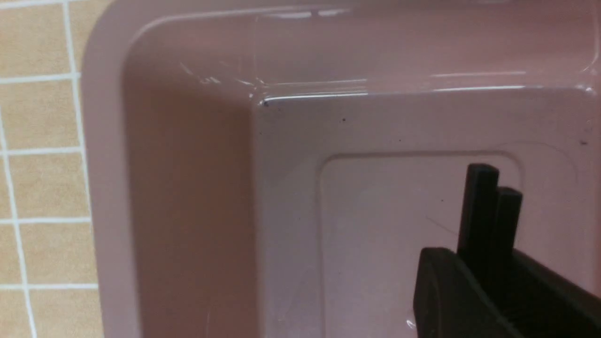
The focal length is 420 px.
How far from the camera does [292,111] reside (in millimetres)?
225

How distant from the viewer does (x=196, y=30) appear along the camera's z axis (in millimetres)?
145

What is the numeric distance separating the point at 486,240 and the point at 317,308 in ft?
0.48

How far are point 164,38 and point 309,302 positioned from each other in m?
0.16

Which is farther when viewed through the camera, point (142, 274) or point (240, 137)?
point (240, 137)

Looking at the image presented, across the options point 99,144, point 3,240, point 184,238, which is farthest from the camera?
point 3,240

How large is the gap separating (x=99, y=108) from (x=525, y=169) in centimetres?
19.5

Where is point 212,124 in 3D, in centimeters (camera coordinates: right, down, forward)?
(-4.0, -2.2, 19.1)

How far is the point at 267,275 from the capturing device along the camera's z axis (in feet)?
0.78

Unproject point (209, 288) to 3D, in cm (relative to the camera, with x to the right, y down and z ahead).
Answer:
(-4.2, 5.1, 19.2)

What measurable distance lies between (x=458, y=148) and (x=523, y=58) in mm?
50

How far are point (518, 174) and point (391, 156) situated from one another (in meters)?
0.06

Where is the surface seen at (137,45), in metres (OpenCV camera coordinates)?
(-0.054, -0.042, 0.139)

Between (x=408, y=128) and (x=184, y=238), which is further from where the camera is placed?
(x=408, y=128)

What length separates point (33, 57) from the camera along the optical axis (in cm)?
23.9

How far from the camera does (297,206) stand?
9.09 inches

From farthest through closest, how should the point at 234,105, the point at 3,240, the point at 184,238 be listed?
the point at 3,240
the point at 234,105
the point at 184,238

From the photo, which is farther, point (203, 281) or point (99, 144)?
point (203, 281)

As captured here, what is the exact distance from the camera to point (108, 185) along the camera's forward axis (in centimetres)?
14.3

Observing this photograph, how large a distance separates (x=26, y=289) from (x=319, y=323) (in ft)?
0.58

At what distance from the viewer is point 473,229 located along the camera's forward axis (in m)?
0.11

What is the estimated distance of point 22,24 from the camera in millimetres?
237

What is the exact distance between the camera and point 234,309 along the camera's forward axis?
0.706ft
